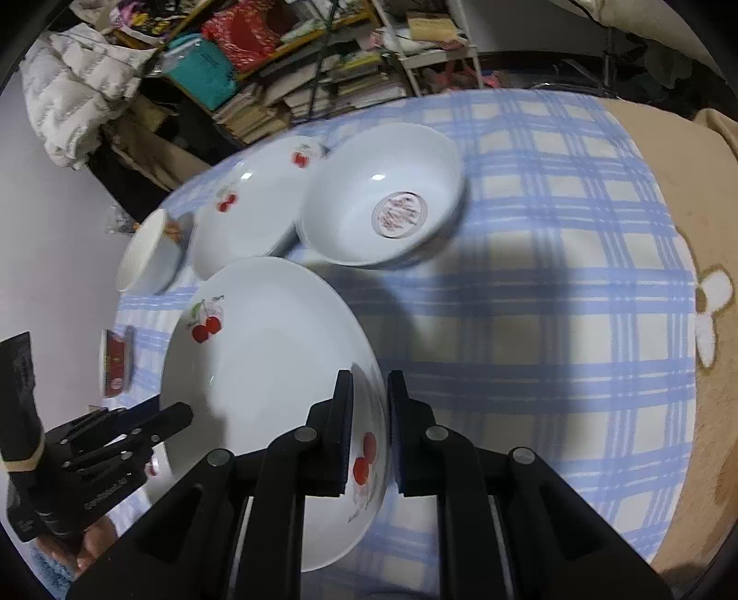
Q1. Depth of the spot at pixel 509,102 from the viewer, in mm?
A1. I'd estimate 205 mm.

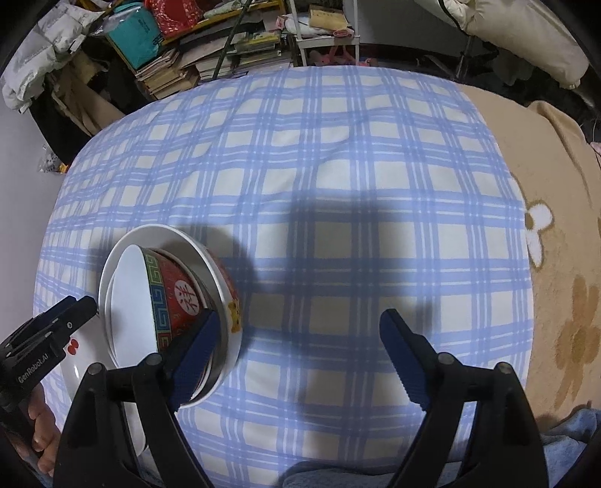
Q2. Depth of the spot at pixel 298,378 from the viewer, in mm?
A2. I'd estimate 155 mm.

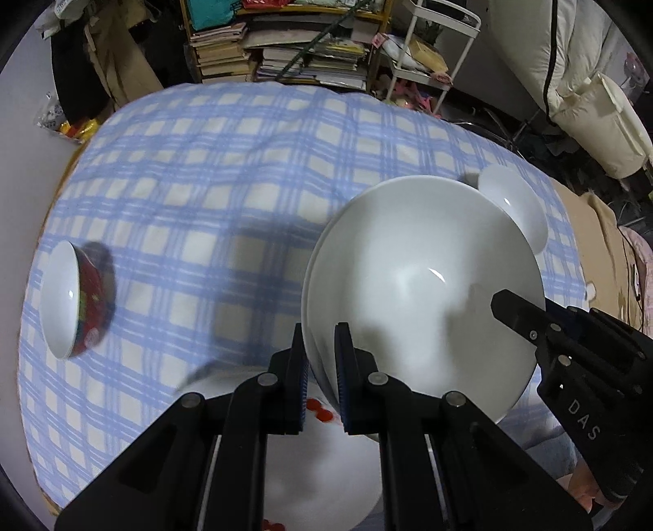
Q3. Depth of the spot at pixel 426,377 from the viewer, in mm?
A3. I'd estimate 141 mm.

